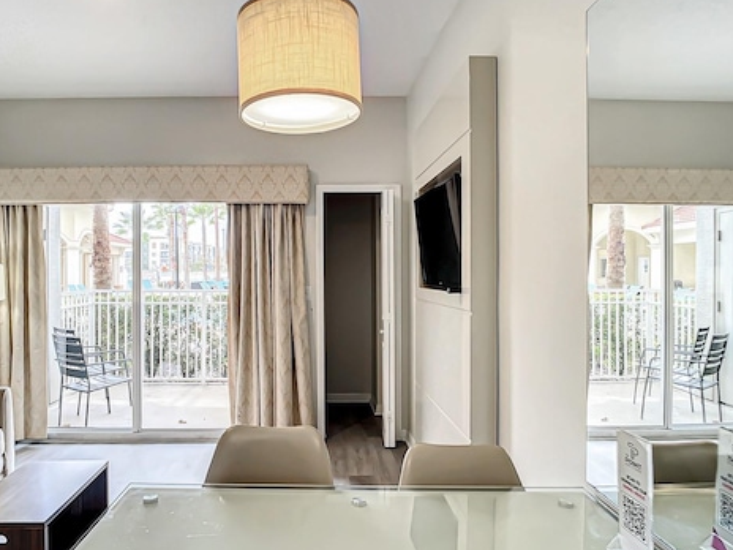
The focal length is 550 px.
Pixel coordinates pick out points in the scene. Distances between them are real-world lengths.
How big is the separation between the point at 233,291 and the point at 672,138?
149 inches

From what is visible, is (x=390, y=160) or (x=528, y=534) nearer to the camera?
(x=528, y=534)

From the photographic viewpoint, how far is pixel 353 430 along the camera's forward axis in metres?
5.04

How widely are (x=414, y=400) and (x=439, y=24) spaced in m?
2.77

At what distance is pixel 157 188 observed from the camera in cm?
448

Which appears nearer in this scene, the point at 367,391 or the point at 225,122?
the point at 225,122

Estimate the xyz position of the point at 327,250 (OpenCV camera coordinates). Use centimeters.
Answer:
(-44, -28, 617)

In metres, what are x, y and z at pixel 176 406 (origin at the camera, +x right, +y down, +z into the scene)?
(-1.75, 1.21, 4.92)

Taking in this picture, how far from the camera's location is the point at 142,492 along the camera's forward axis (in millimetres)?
1631

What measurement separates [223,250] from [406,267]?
5.34 feet

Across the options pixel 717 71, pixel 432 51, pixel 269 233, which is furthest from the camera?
pixel 269 233

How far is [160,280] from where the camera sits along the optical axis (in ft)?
15.8

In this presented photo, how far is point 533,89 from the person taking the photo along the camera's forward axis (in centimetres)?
218

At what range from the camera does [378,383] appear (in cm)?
582

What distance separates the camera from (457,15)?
3208mm

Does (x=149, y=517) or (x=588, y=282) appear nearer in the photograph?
(x=149, y=517)

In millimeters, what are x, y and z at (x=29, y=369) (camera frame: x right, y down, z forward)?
(-2873, 800, 4505)

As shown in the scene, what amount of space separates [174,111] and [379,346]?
9.60 feet

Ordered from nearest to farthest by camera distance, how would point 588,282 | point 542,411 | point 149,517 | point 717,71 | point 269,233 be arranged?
1. point 717,71
2. point 149,517
3. point 588,282
4. point 542,411
5. point 269,233

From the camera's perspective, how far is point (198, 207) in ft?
15.8

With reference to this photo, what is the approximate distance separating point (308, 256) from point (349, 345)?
5.93 ft

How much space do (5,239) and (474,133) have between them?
4036 millimetres

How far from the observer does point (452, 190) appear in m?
2.90
